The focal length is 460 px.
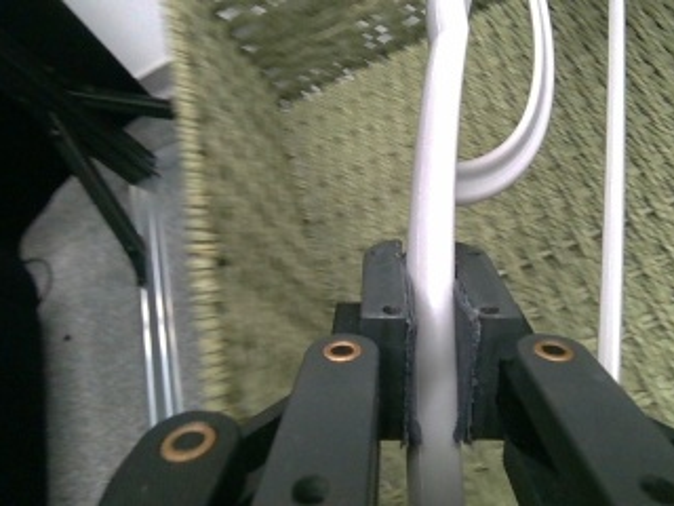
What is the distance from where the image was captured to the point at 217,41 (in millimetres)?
249

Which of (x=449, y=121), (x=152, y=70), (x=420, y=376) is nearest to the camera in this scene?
(x=420, y=376)

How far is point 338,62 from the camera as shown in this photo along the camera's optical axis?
30.6cm

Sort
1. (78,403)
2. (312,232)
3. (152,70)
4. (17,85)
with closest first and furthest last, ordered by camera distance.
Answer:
(312,232)
(17,85)
(78,403)
(152,70)

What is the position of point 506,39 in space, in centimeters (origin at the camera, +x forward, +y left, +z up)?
(27.7, -10.7, 13.4)

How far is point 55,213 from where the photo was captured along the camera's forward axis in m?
1.365

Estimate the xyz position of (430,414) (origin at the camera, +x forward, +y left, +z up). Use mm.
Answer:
(84, -18, -30)

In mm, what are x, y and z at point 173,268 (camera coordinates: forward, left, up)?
(1133, 388, -38)

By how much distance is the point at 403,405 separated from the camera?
0.081m

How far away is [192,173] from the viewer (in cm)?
15.8

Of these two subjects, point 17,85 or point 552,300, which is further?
point 17,85

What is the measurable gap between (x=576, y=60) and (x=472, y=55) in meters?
0.061

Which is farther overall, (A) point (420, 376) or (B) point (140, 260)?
(B) point (140, 260)

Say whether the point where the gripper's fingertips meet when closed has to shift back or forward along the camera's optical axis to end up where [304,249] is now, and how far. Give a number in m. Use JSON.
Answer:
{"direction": "forward", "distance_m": 0.133}

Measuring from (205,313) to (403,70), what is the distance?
229 millimetres

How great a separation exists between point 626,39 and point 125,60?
1361 millimetres

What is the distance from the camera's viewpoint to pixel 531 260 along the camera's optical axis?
0.218 metres

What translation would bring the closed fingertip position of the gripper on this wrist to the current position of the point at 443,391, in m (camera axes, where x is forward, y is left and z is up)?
(-0.027, -0.001, -0.019)

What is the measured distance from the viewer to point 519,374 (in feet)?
0.229

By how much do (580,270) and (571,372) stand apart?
16.3 centimetres

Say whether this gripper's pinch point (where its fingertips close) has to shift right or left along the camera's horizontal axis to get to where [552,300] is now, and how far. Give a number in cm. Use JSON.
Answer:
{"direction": "right", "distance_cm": 8.2}

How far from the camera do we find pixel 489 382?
0.080 m

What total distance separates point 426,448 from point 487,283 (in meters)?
0.033

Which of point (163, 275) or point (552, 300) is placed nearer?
point (552, 300)

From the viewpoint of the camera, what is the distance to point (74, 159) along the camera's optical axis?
1.067 metres

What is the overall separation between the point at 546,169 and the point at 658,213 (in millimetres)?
57

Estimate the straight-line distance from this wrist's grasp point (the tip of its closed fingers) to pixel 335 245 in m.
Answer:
0.149
